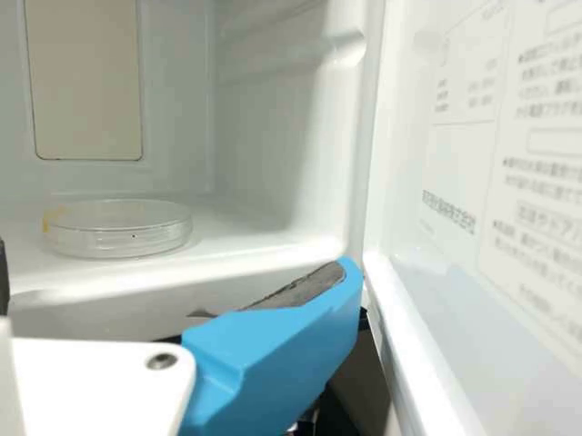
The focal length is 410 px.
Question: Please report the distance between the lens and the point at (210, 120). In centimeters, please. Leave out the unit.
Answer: 47.2

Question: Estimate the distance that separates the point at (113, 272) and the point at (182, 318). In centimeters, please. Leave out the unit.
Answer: 4.7

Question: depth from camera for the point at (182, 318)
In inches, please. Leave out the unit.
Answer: 9.0

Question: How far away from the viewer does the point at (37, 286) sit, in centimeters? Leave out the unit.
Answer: 21.3

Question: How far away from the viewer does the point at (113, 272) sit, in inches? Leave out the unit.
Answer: 9.1

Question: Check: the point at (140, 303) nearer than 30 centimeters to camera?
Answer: Yes.

